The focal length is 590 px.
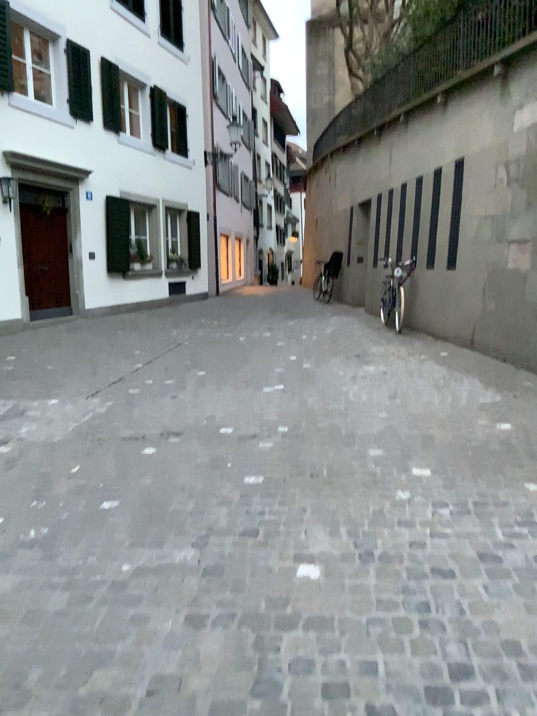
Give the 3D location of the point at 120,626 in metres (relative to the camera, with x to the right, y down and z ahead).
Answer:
(-0.53, 0.99, 2.12)

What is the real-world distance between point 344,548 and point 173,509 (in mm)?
971

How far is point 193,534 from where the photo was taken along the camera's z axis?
2.83 metres

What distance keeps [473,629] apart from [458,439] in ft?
7.26

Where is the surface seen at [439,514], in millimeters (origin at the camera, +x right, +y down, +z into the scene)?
(855, 819, 2959)

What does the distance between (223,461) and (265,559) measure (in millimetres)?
1342

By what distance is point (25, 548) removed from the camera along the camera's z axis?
9.14 feet

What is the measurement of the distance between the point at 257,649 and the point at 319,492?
1.37 metres

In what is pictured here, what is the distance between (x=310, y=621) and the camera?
6.95 feet

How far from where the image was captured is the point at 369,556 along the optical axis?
256 centimetres

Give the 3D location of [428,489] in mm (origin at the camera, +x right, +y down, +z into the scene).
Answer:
(887, 769, 3283)

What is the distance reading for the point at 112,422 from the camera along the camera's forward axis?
4.90 metres

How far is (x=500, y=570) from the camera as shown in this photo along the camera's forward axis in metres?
2.42

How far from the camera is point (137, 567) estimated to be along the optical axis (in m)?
2.54

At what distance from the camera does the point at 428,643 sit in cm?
197

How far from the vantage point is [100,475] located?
371 cm
